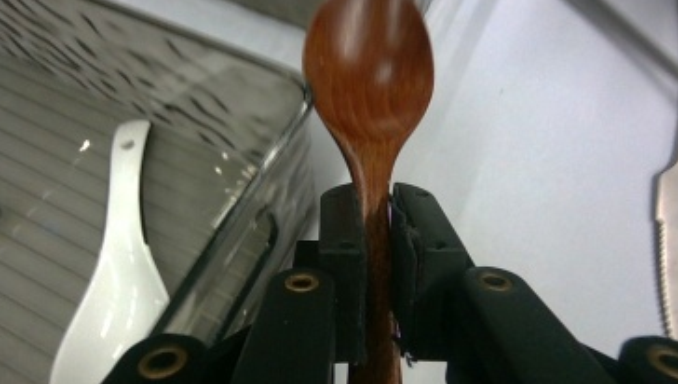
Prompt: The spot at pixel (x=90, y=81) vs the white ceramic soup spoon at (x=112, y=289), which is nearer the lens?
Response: The white ceramic soup spoon at (x=112, y=289)

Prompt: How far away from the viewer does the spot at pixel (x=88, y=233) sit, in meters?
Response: 0.179m

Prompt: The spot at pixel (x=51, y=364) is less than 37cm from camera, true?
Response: Yes

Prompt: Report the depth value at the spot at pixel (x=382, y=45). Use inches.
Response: 4.3in

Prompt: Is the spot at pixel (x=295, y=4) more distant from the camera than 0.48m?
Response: No

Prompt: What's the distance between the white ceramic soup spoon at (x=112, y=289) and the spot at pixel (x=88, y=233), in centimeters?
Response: 4.0cm

